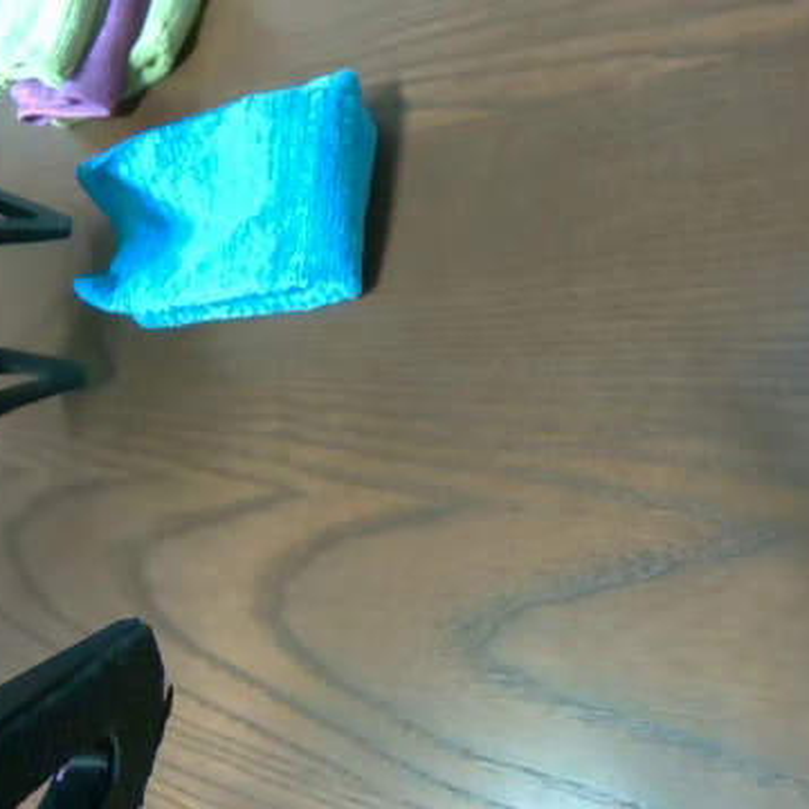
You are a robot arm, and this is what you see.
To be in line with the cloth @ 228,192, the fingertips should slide 12.9 cm left.
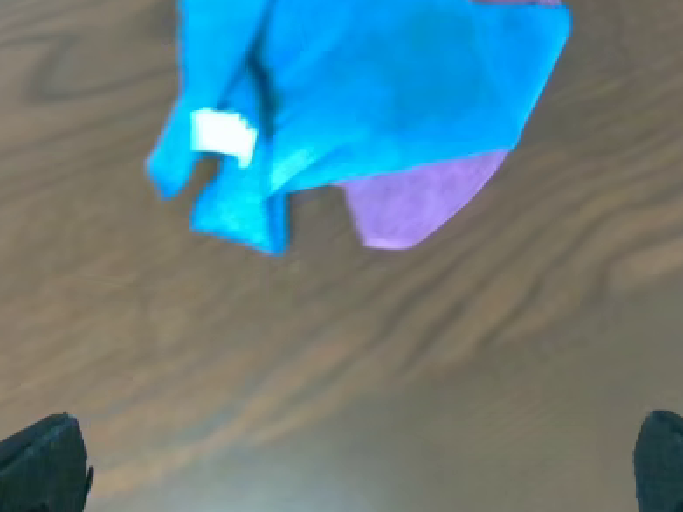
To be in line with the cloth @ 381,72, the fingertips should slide 1.4 cm right.
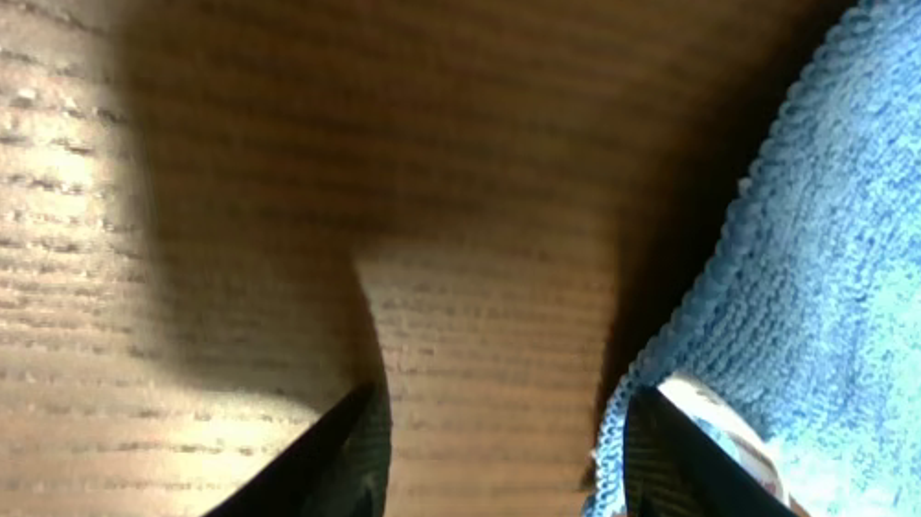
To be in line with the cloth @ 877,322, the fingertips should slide 7.6 cm right.
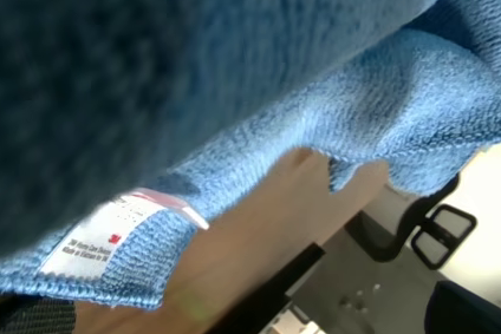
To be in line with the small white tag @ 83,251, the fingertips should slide 3.6 cm left.
